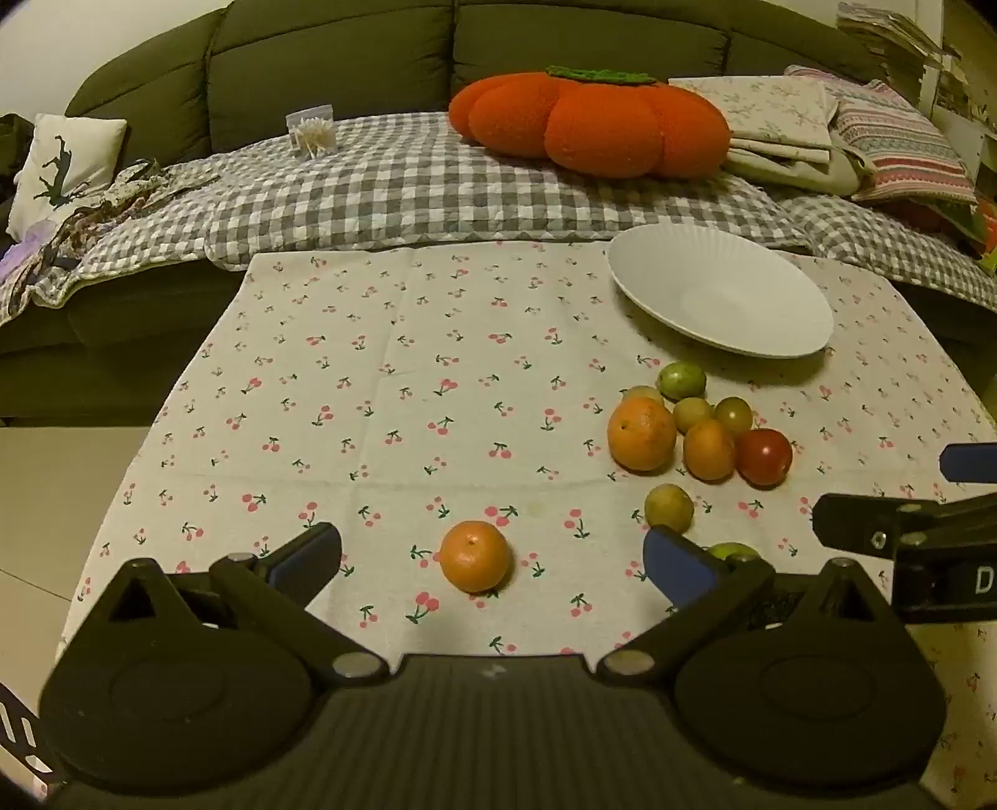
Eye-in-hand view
### Give three numbers, x, y, z, in cm: the position of the lone mandarin relative to the camera, with axes x right, y down, z forward.
(-0.8, 6.5, 21.4)

